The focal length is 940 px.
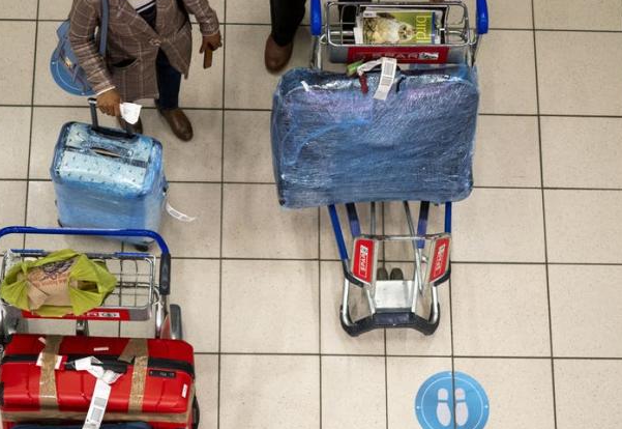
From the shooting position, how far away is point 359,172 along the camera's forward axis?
12.2 feet

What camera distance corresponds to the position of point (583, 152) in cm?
464

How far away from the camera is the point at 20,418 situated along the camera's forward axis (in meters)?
3.61

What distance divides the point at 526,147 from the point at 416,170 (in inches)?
43.8

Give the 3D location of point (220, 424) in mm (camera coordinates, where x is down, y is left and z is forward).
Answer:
(932, 403, 4229)

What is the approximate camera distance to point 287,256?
4423 millimetres

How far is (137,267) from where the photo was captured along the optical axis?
4.10 metres

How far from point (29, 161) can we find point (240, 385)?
4.84 feet

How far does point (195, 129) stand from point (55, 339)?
1.33 m

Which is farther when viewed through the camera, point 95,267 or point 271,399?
point 271,399

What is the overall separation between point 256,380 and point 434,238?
1041 mm

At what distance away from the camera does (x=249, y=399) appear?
4266 mm

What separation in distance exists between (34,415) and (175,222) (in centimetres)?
119

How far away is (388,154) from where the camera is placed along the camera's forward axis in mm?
3648

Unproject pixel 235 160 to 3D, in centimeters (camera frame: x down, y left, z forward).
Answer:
(-26, 37, 452)

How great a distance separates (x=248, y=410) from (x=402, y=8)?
1.89m

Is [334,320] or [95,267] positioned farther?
[334,320]

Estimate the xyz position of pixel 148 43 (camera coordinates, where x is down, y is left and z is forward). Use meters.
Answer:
(-0.68, 0.65, 3.67)

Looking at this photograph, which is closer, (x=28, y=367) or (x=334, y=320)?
(x=28, y=367)

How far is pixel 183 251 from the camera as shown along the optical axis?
440cm

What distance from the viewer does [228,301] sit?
4364 millimetres
